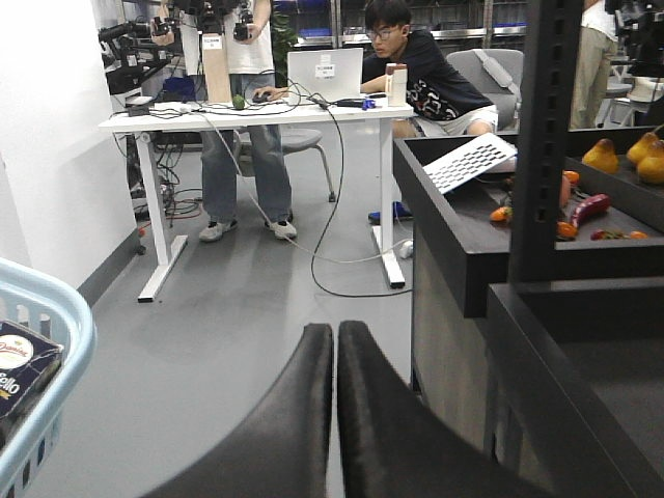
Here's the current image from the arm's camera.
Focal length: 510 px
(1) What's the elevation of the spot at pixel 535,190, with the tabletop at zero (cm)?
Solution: 11.3
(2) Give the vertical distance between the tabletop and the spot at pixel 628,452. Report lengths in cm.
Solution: 0.0
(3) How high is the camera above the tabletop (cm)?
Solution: 29.4
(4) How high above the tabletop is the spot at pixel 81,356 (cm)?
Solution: 12.3
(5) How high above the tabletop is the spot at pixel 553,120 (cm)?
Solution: 19.3
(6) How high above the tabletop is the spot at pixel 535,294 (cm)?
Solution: 0.0
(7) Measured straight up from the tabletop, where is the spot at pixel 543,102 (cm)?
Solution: 21.4
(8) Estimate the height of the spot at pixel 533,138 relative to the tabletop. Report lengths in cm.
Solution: 17.3
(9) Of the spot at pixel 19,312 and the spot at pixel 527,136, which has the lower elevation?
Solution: spot at pixel 19,312
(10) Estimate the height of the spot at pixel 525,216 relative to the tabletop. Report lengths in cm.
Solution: 8.1
